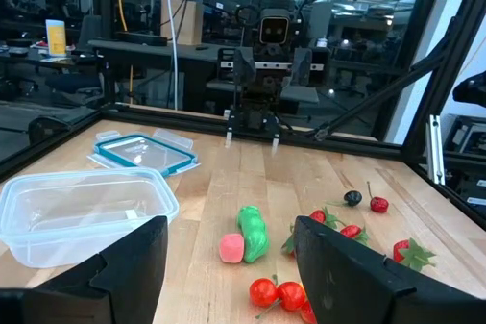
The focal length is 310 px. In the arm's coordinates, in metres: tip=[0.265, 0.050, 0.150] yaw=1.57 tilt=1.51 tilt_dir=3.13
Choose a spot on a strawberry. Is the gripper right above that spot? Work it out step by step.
Strawberry: pixel (411, 255)
Going straight down, the gripper lands: below the image
Offset right in the image ≈ 0.239 m
Offset up in the image ≈ 0.191 m
Image right, in the arm's axes = (cos(yaw), sin(yaw)) = (cos(1.57), sin(1.57)) = (0.001, 1.000)
Image up, in the arm's axes = (-sin(yaw), cos(yaw)) = (-1.000, 0.001)
Move = offset right * image right + offset up * image up = 0.239 * (0.001, 1.000) + 0.191 * (-1.000, 0.001) = (-0.191, 0.239) m
Goal = tip + move = (0.265, 0.050) + (-0.191, 0.239) = (0.074, 0.289) m
Length of the move = sqrt((-0.191)^2 + 0.239^2) = 0.306 m
Lined up (within 0.02 m)? 0.306 >= 0.02, so no
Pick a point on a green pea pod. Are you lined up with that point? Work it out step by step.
Green pea pod: pixel (252, 224)
Going straight down, the gripper lands: below the image
Offset right in the image ≈ 0.058 m
Offset up in the image ≈ 0.216 m
Image right, in the arm's axes = (cos(yaw), sin(yaw)) = (cos(1.57), sin(1.57)) = (0.001, 1.000)
Image up, in the arm's axes = (-sin(yaw), cos(yaw)) = (-1.000, 0.001)
Move = offset right * image right + offset up * image up = 0.058 * (0.001, 1.000) + 0.216 * (-1.000, 0.001) = (-0.216, 0.058) m
Goal = tip + move = (0.265, 0.050) + (-0.216, 0.058) = (0.049, 0.108) m
Length of the move = sqrt((-0.216)^2 + 0.058^2) = 0.224 m
Lined up (within 0.02 m)? 0.224 >= 0.02, so no
